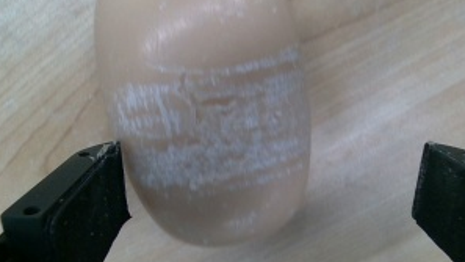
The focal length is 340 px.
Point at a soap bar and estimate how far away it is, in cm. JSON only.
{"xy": [201, 71], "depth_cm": 8.4}
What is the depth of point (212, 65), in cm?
8.4
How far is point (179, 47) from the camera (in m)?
0.082
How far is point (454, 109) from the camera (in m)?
0.120
